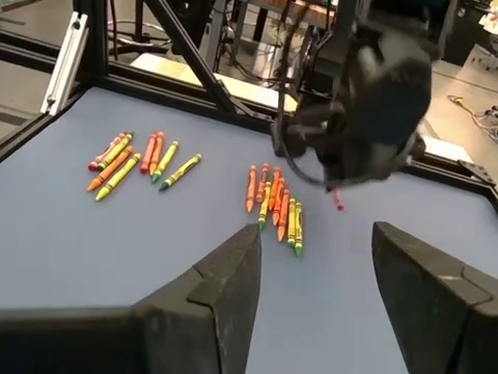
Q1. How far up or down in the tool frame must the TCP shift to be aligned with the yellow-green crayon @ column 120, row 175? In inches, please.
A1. 2.9 inches down

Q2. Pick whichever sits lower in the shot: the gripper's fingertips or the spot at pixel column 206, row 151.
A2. the gripper's fingertips

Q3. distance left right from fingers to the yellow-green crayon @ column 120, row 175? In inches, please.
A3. 7.9 inches to the left

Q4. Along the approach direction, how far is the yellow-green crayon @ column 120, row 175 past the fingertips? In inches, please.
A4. 10.9 inches

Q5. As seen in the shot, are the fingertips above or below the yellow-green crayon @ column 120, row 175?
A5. below

